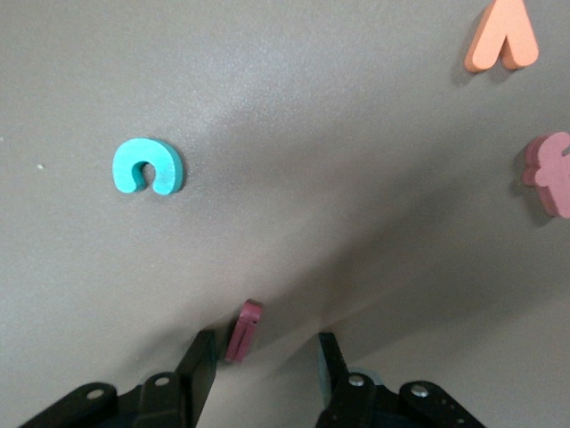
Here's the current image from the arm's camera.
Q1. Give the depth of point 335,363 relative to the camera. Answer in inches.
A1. Around 5.0 inches.

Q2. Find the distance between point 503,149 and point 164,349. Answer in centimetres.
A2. Roughly 16.6 centimetres in a straight line.

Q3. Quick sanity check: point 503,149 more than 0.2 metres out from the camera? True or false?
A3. false

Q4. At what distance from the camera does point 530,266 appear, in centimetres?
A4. Its depth is about 14.4 centimetres.

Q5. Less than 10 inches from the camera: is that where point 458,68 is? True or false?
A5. true

